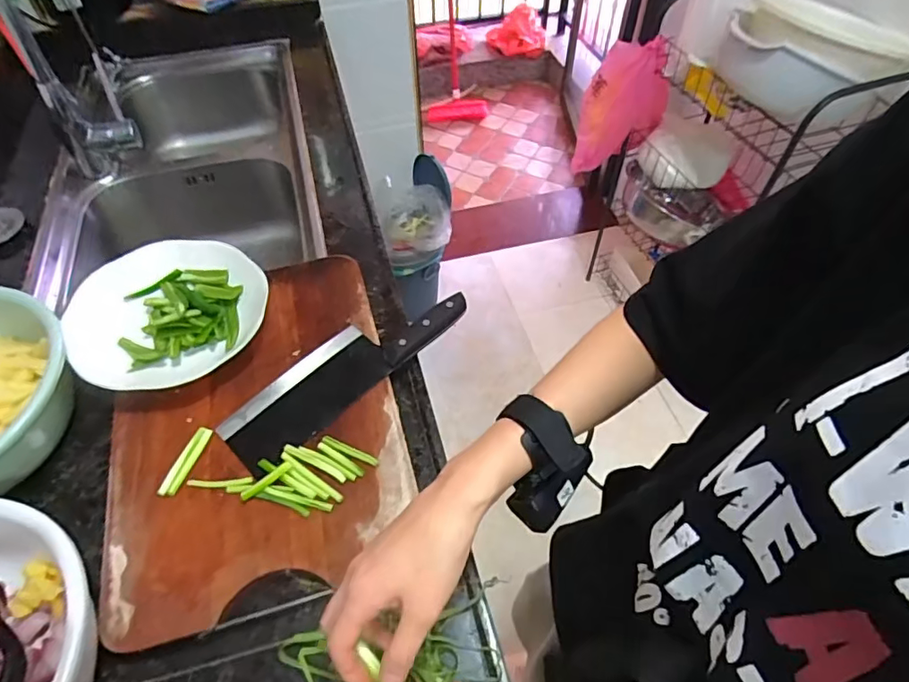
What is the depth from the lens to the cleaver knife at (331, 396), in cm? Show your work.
Opposite edges: (240, 460), (460, 292)
True size across the line of sight ≈ 30.0 cm
Size in pixels = √((460 - 240)² + (460 - 292)²) = 277 px
Focal length ≈ 540 px
Distance from the camera = focal length · true size / size in pixels = 540 · 30.0 / 277 = 58.5 cm
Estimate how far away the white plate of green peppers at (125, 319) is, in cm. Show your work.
Opposite edges: (62, 316), (265, 316)
True size across the line of sight ≈ 23.1 cm
Size in pixels = 265 - 62 = 203 px
Distance from the camera = focal length · true size / size in pixels = 540 · 23.1 / 203 = 61.4 cm
